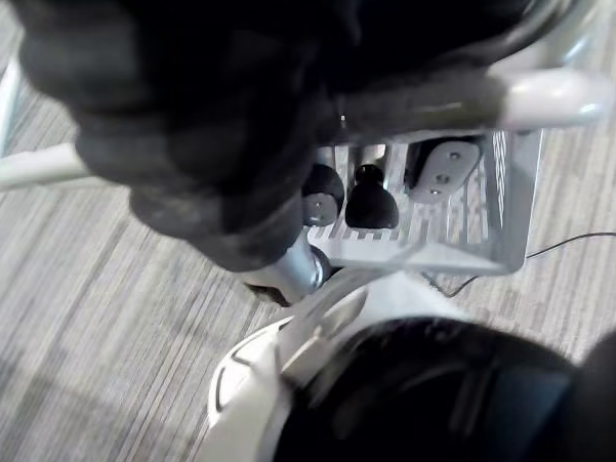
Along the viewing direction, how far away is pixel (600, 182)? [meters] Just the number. 0.68
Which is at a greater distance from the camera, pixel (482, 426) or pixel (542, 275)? pixel (542, 275)
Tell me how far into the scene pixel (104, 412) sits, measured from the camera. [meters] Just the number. 0.58
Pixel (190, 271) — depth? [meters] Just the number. 0.65
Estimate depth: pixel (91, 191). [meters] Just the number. 0.67
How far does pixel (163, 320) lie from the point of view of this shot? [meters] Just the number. 0.62
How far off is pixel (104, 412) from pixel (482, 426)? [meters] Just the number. 0.74
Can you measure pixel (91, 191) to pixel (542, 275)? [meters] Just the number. 0.97
